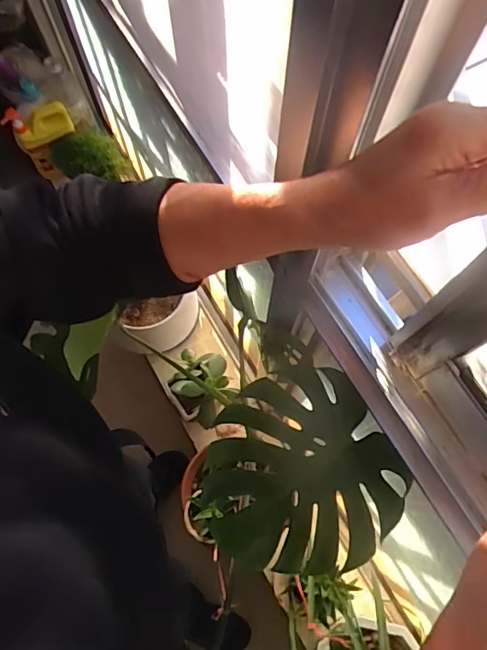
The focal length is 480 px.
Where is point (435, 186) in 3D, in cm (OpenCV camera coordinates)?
(8.9, -6.4, 22.3)

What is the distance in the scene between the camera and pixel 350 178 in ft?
0.824

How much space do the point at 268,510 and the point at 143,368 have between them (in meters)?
0.740

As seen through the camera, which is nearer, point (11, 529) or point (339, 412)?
point (11, 529)

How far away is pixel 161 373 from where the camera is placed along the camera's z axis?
130.9 centimetres

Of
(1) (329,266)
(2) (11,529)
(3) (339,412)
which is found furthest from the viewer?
(3) (339,412)

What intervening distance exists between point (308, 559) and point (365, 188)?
48.7 cm

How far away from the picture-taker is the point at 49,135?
1.327 meters

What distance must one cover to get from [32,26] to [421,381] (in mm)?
1427

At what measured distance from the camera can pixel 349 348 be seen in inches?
18.16

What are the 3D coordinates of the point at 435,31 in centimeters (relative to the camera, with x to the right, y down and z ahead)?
(9.3, -14.3, 23.5)

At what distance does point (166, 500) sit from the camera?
1.278 meters

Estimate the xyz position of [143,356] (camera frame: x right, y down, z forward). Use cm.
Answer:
(-25.8, 8.2, 124.5)

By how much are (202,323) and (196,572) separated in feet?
2.102

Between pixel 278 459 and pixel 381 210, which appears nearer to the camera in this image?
pixel 381 210

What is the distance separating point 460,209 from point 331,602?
3.201 feet

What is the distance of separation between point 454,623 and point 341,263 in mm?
321

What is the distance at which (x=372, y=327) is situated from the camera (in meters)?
0.482

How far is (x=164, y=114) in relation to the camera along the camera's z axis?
820 millimetres

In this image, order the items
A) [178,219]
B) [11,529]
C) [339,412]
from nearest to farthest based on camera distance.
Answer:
[11,529]
[178,219]
[339,412]

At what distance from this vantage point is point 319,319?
18.49 inches

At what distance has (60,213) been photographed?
34.3 cm

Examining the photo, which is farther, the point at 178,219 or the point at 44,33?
the point at 44,33
